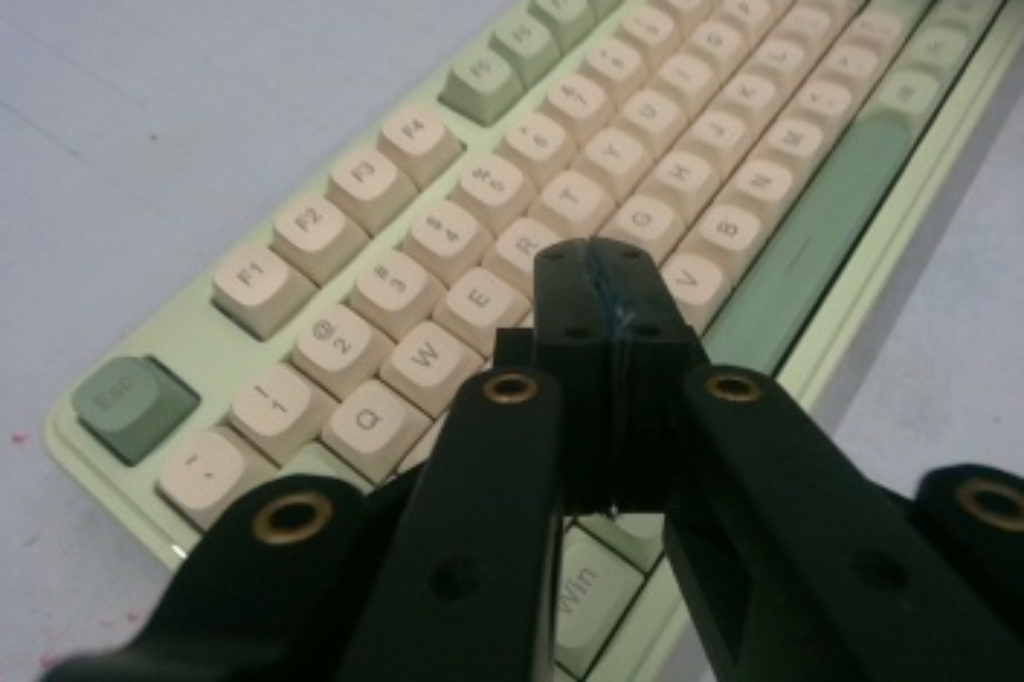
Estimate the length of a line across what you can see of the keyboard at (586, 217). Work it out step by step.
Actual size ≈ 23.6 cm
Edges: (133, 331), (974, 120)
Size in pixels = √((974 − 133)² + (331 − 120)²) = 867 px
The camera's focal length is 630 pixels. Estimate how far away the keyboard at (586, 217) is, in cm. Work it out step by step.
Distance from the camera = focal length × actual size ÷ size in pixels = 630 × 23.6 ÷ 867 = 17.1 cm
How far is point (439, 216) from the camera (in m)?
0.157
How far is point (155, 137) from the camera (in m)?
0.228
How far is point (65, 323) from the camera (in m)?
0.190
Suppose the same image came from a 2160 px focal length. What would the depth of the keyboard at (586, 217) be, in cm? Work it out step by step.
Distance from the camera = focal length × actual size ÷ size in pixels = 2160 × 23.6 ÷ 867 = 58.8 cm
